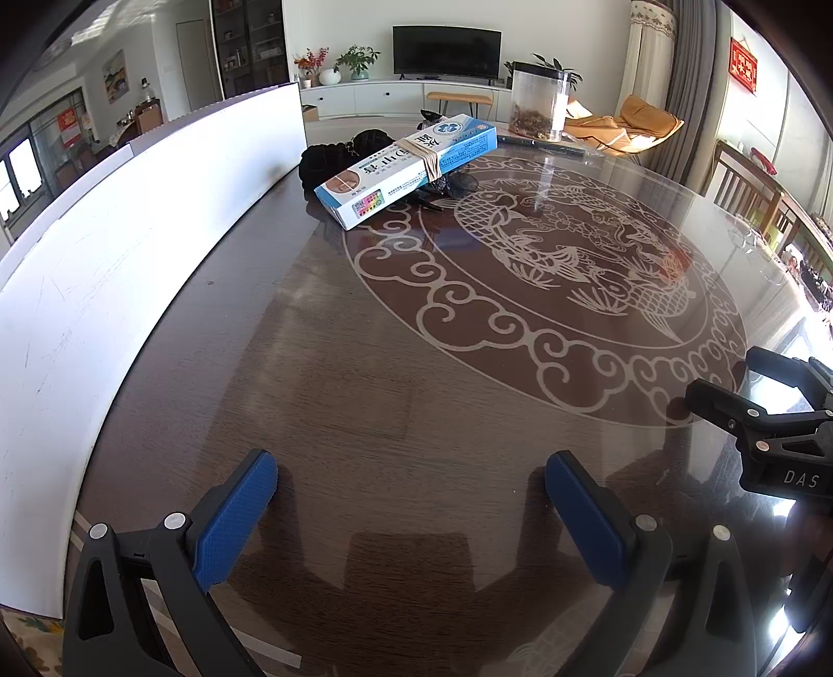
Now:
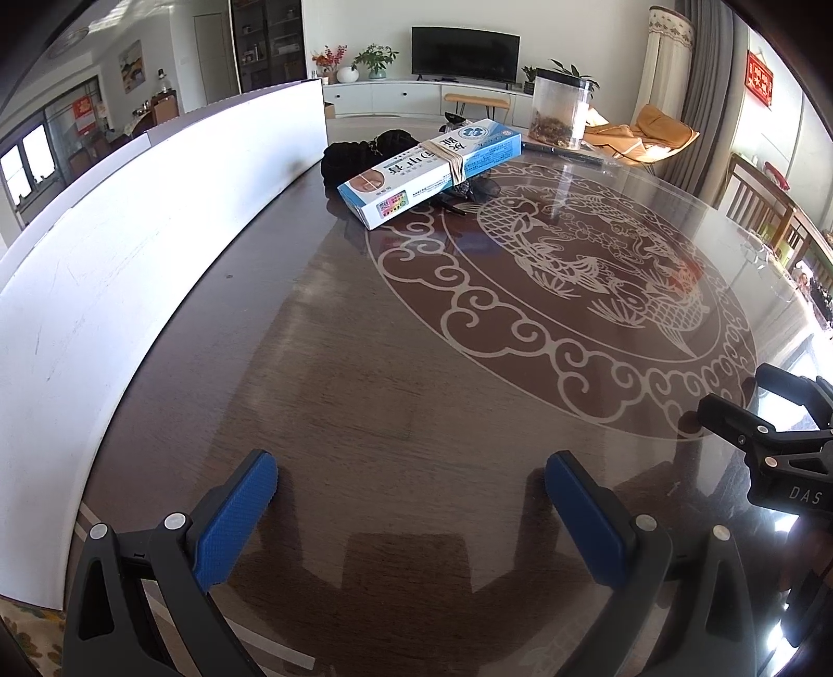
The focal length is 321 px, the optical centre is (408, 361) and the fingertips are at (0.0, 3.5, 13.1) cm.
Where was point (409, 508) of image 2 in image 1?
[387, 505]
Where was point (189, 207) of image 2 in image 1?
[169, 217]
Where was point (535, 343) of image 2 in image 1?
[513, 335]
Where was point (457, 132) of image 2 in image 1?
[432, 129]
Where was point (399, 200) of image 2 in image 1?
[374, 199]
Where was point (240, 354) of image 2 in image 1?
[221, 360]
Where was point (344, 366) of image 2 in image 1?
[321, 367]
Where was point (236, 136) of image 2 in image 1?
[214, 144]
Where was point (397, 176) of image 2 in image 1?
[372, 175]
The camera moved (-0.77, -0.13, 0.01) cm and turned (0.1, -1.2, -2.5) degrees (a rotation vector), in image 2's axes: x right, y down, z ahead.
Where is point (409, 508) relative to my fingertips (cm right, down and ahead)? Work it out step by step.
Match in image 1: (387, 505)
Lens distortion: small
With the camera's turn undone = (387, 505) rotated by (-0.1, 1.2, 2.5) degrees = (387, 505)
Parallax in x = 387 - 409 = -22 px
Pixels from centre = 387 - 408 = -21 px
Depth = (focal length * move right - pixels from centre * move ahead) / parallax = (321 * (-0.77) - (-21) * 0.01) / (-22) = (-247.17 - (-0.21)) / (-22) = -246.96 / (-22) = 11.2 cm
Right of the camera: about 0.0 cm
Down from the camera: about 5.5 cm
From the fingertips = (right, down, depth) - fingertips = (0.0, 5.5, 11.2) - (0.0, 3.5, 13.1) = (0.0, 2.0, -1.9) cm
Is that point where the fingertips would close? maybe
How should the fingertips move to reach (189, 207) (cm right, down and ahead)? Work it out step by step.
Match in image 1: (169, 217)
Lens distortion: too large to triangulate
Depth by eye: about 15.1 cm
Right of the camera: about -13.8 cm
Down from the camera: about -9.7 cm
From the fingertips = (right, down, depth) - fingertips = (-13.8, -9.7, 15.1) - (0.0, 3.5, 13.1) = (-13.8, -13.2, 2.0) cm
Is that point where the fingertips would close? no
